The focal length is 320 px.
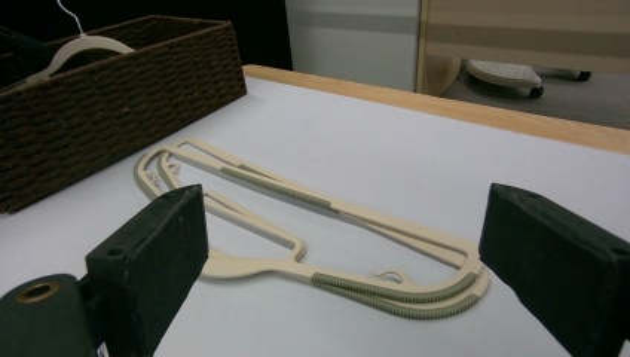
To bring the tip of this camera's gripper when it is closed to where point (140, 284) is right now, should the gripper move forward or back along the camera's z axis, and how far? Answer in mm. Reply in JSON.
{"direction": "back", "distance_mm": 49}

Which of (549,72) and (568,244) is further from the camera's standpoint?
(549,72)

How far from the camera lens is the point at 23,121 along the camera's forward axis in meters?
0.354

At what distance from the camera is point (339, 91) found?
0.578m

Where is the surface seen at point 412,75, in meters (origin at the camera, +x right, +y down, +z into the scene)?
(0.459, -0.482, 1.510)

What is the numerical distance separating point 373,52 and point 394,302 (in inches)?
58.25

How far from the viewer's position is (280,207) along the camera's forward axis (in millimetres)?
330

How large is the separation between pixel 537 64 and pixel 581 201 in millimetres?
1206

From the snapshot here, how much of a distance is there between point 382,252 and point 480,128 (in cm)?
22.9

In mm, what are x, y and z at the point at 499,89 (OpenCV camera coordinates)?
(1003, -476, 1736)

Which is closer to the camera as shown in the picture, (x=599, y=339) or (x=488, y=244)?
(x=599, y=339)

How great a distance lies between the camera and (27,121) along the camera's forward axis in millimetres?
357

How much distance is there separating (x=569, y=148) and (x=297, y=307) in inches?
13.12

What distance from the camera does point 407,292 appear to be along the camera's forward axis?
0.233 m

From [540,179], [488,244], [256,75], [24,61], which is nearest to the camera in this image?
[488,244]

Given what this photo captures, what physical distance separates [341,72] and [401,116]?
1.297m

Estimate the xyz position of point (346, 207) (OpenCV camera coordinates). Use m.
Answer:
(0.031, 0.029, 0.314)

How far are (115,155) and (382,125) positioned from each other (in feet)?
1.187

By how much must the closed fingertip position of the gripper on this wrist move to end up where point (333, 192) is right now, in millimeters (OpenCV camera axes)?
(11, 9, 226)

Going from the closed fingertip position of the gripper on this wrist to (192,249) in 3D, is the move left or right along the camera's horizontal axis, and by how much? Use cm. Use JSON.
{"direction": "left", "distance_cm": 4.1}

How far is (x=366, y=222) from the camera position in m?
0.298

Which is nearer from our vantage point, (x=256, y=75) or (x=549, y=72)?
(x=256, y=75)

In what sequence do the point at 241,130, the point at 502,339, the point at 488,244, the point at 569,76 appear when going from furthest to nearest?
the point at 569,76 → the point at 241,130 → the point at 502,339 → the point at 488,244

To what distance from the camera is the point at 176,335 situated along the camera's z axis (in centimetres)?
23.3

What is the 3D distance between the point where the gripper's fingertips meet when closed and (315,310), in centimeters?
15.3

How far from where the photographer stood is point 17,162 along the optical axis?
0.362 metres

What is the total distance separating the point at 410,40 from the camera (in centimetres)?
142.6
